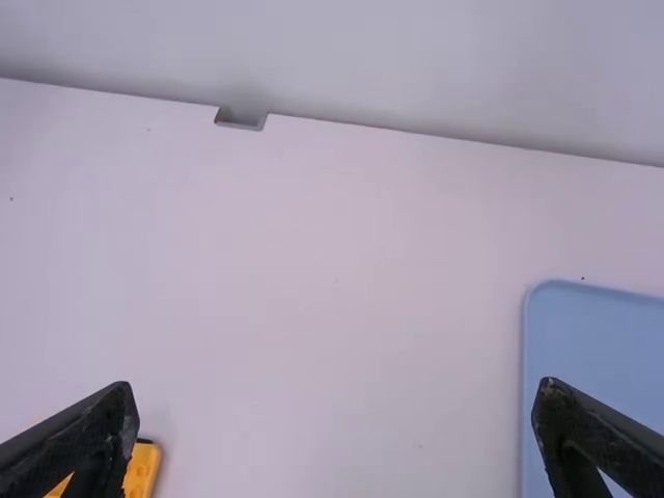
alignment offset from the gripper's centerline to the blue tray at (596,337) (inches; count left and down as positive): [-9.7, 6.5]
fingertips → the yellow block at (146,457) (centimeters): 30.5
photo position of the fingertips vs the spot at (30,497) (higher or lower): higher
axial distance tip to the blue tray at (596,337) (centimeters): 23.9
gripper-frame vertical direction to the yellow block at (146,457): down
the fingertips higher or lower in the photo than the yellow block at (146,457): higher
